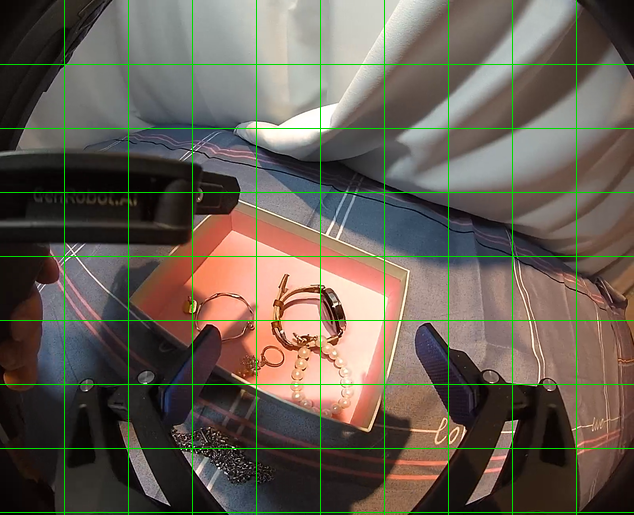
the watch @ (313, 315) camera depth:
0.23 m
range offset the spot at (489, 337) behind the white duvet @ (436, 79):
0.04 m
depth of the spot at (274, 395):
0.13 m
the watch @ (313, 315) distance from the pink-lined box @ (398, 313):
0.08 m
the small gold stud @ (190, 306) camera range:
0.21 m
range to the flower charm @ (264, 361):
0.19 m
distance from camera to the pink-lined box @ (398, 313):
0.19 m
